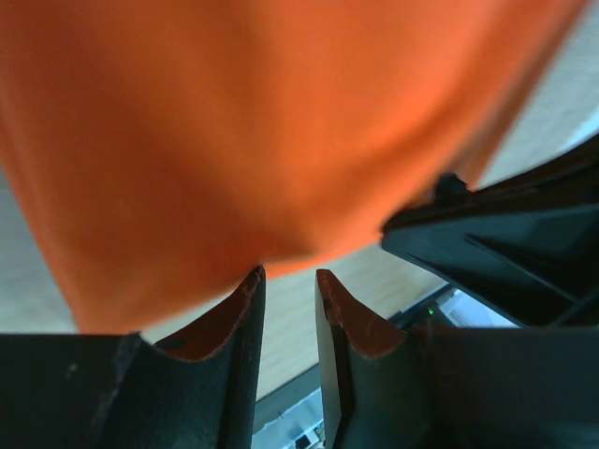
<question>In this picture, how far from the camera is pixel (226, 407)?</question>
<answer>5.9 centimetres</answer>
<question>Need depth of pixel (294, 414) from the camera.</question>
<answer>54.0 centimetres</answer>
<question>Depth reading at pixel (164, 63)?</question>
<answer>8.1 centimetres</answer>
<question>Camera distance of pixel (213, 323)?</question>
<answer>8.6 centimetres</answer>
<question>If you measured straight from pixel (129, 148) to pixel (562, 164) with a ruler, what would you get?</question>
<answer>15.8 centimetres</answer>
